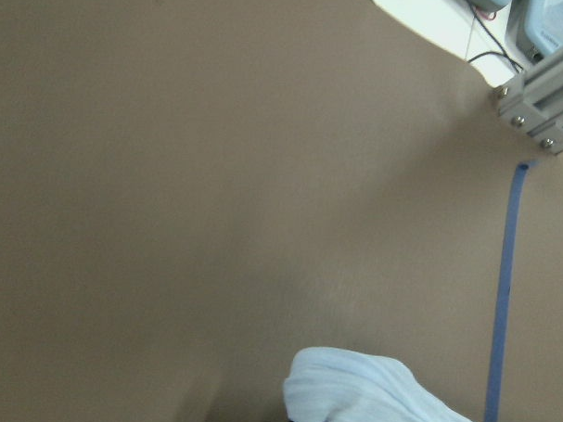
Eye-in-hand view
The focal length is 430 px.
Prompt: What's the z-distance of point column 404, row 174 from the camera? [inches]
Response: About 11.3 in.

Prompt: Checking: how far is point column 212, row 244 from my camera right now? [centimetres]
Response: The depth is 21.7 cm.

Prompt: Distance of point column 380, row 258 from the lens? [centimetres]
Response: It's about 25.4 cm away.

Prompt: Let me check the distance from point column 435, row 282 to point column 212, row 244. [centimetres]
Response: Around 13.9 cm.

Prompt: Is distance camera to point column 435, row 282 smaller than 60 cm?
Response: Yes.

